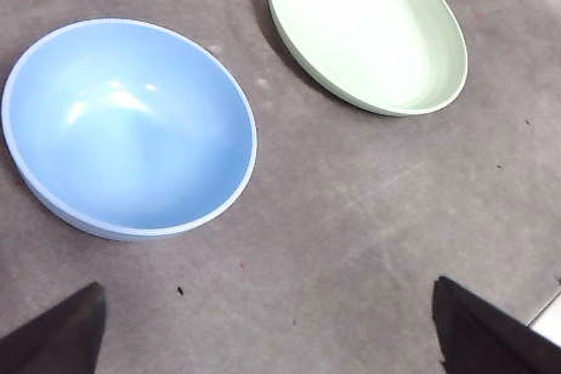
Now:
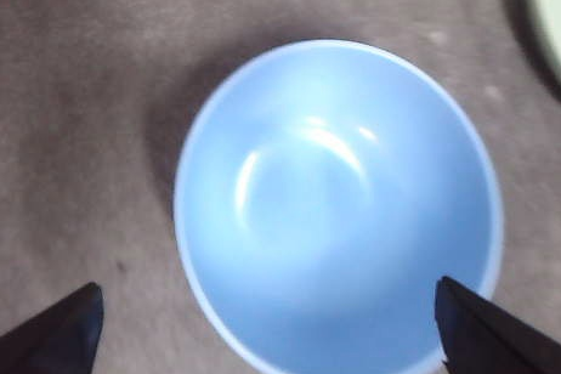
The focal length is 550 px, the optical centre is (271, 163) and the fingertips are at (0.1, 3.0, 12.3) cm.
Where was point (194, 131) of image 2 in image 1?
[10, 78]
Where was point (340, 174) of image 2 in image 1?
[139, 122]
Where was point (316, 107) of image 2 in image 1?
[111, 70]
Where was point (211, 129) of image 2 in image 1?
[28, 76]
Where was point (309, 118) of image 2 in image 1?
[109, 82]
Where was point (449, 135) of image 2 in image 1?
[216, 83]
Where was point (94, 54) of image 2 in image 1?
out of view
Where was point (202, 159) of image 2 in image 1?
[23, 104]
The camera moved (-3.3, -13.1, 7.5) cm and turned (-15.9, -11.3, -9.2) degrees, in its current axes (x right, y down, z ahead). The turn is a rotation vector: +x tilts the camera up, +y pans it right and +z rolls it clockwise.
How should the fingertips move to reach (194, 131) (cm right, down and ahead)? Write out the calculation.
Same point in image 1: (10, 78)
Lens distortion: small
Corrected for the turn = (10, 78) rotated by (15.9, 11.3, 9.2) degrees = (145, -112)
Shift in y = -112 − 131 = -243 px
Pixels from centre = -112 − 163 = -275 px
Depth = (focal length × move down − pixels from centre × move ahead) ÷ shift = (550 × (-13.1) − (-275) × 7.5) ÷ (-243) = (-7205 − (-2062.5)) ÷ (-243) = -5142.5 ÷ (-243) = 21.2 cm
Right of the camera = (x − centre x) × depth ÷ focal length = (194 − 271) × 21.2 ÷ 550 = -3.0 cm
Down from the camera = (y − centre y) × depth ÷ focal length = (131 − 163) × 21.2 ÷ 550 = -1.2 cm
Offset = (right, down, depth) − fingertips = (-3.0, -1.2, 21.2) − (0.1, 3.0, 12.3) = (-3.1, -4.2, 8.9) cm
Between the fingers? no
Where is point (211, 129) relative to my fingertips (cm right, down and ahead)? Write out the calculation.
Same point in image 1: (28, 76)
Lens distortion: small
Corrected for the turn = (28, 76) rotated by (15.9, 11.3, 9.2) degrees = (162, -112)
Shift in y = -112 − 129 = -241 px
Pixels from centre = -112 − 163 = -275 px
Depth = (focal length × move down − pixels from centre × move ahead) ÷ shift = (550 × (-13.1) − (-275) × 7.5) ÷ (-241) = (-7205 − (-2062.5)) ÷ (-241) = -5142.5 ÷ (-241) = 21.3 cm
Right of the camera = (x − centre x) × depth ÷ focal length = (211 − 271) × 21.3 ÷ 550 = -2.3 cm
Down from the camera = (y − centre y) × depth ÷ focal length = (129 − 163) × 21.3 ÷ 550 = -1.3 cm
Offset = (right, down, depth) − fingertips = (-2.3, -1.3, 21.3) − (0.1, 3.0, 12.3) = (-2.4, -4.3, 9.0) cm
Between the fingers? no
